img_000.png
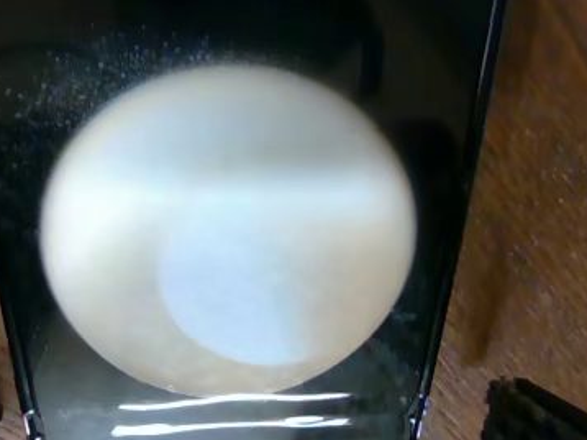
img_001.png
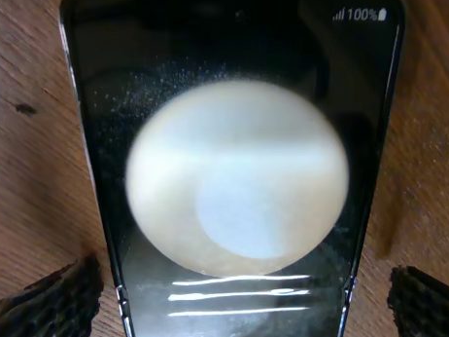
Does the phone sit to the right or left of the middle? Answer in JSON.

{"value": "left"}

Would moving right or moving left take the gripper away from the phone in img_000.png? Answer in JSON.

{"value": "right"}

